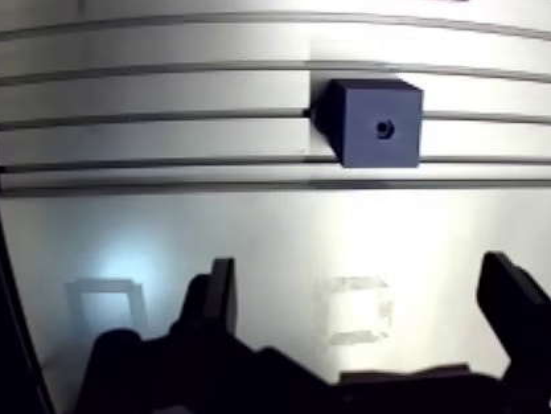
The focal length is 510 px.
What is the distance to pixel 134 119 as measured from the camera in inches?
20.11

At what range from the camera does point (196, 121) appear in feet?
1.680

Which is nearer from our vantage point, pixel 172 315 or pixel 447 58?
pixel 447 58

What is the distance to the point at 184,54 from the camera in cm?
48.5

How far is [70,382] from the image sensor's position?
620 millimetres

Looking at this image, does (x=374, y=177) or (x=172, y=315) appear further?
(x=172, y=315)

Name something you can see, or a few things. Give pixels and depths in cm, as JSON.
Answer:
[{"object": "slotted table", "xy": [151, 99], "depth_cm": 50.0}, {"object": "smooth plate", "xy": [241, 240], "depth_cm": 55.3}, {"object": "blue-grey cube block", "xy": [374, 122], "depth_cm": 45.1}]

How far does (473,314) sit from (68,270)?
50.7 centimetres

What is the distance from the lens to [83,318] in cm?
58.1

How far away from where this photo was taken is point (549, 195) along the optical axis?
555 mm

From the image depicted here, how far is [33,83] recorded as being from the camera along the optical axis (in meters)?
0.484

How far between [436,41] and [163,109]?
0.293 meters

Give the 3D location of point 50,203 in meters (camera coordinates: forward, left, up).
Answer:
(0.523, 0.248, 0.005)

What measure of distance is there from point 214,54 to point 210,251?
21.2cm

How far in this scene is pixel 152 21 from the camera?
18.69 inches

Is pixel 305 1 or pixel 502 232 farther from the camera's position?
pixel 502 232

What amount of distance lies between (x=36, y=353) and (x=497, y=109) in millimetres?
644

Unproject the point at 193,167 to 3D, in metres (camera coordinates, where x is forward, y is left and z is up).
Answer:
(0.531, 0.086, 0.042)
